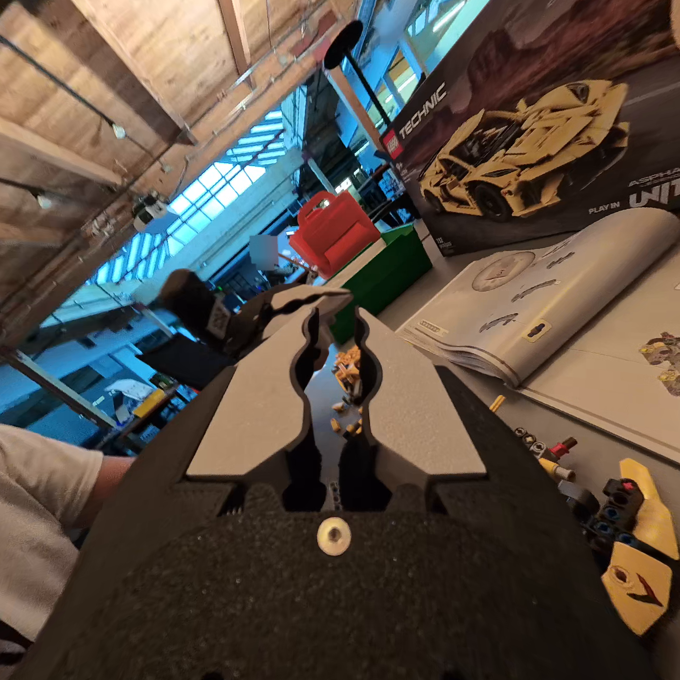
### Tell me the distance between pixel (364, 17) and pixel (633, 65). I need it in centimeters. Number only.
551

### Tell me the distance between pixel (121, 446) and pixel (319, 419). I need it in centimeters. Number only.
463

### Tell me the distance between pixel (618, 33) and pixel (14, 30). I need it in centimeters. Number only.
394

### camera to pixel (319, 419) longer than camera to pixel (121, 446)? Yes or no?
no

